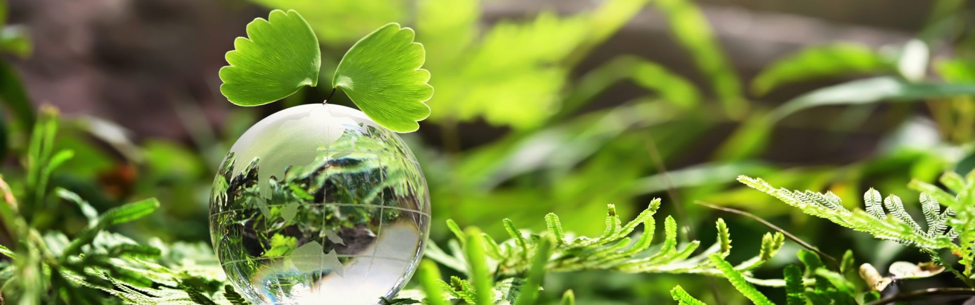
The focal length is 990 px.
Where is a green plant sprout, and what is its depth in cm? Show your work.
Location: (356, 72)
Endpoints: (227, 55), (432, 88)
Size in the image = √((432 - 227)² + (88 - 55)²) = 208 px
Real size ≈ 5.8 cm
Depth = focal length · real size / size in the image = 990 · 5.8 / 208 = 27.6 cm
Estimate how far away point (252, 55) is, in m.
0.274
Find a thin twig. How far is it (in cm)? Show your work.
Location: (774, 228)
Endpoints: (696, 201), (839, 261)
Size in the image = √((839 - 696)² + (261 - 201)²) = 155 px
Real size ≈ 4.2 cm
Depth = focal length · real size / size in the image = 990 · 4.2 / 155 = 26.8 cm
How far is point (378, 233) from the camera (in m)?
0.272
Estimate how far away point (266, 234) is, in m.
0.268
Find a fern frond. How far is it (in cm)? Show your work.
Location: (606, 249)
Endpoints: (427, 255), (781, 243)
Size in the image = √((781 - 427)² + (255 - 243)²) = 354 px
Real size ≈ 10.3 cm
Depth = focal length · real size / size in the image = 990 · 10.3 / 354 = 28.8 cm
